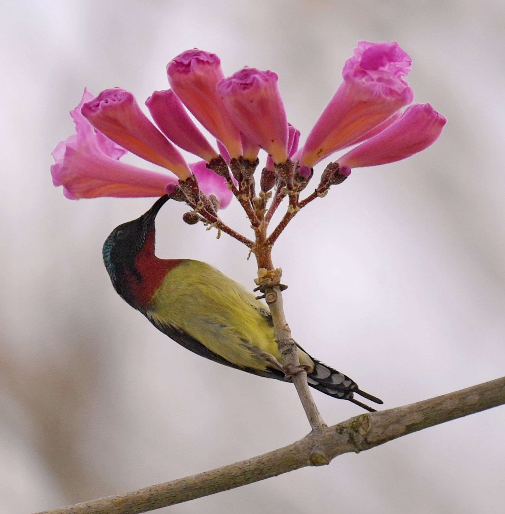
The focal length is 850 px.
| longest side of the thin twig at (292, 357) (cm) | 4.0 |
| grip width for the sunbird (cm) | 2.6 |
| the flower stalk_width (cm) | 10.4 |
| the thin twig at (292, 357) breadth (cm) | 0.4 |
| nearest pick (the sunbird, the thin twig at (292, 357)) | thin twig |
